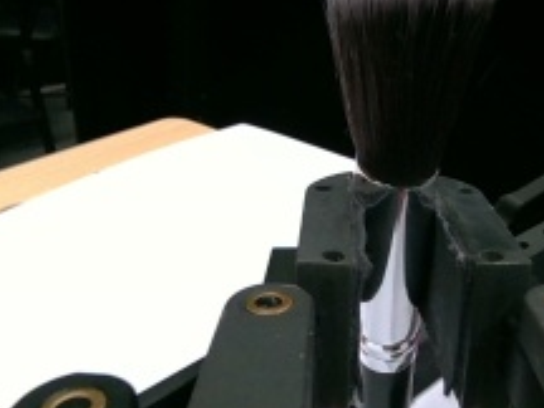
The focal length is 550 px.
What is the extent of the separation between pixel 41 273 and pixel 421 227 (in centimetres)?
31.9

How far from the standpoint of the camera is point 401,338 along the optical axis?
0.109 meters

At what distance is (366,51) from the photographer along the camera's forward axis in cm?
8.3

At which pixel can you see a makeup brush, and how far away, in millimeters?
(411, 44), 80 millimeters

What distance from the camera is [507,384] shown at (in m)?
0.077

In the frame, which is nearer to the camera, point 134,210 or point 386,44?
point 386,44

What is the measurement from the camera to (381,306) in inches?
4.06

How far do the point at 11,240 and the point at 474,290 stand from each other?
14.79 inches

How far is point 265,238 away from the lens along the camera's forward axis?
16.30 inches

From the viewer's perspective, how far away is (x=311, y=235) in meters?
0.087

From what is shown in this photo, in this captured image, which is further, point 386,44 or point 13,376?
point 13,376

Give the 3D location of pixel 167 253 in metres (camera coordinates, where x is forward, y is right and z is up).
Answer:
(0.389, -0.070, -0.034)

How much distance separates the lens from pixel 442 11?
77 mm

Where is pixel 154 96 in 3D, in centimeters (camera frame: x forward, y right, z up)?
(144.9, -28.8, 26.9)

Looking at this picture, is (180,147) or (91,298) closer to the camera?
(91,298)

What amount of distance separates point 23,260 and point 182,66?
1008 mm

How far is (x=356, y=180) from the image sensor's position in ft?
0.331
